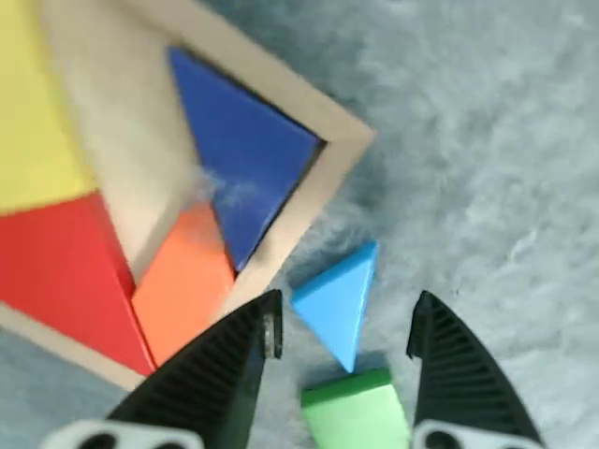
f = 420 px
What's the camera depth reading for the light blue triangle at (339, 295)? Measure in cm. 13.7cm
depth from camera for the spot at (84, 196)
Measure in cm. 12.6cm
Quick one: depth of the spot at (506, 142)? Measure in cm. 12.9cm
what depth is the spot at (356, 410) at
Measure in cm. 15.0cm
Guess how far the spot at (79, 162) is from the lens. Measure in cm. 12.3cm
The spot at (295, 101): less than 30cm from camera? yes
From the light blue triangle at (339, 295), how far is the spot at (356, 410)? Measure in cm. 4.5cm
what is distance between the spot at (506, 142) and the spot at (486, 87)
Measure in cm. 1.8cm
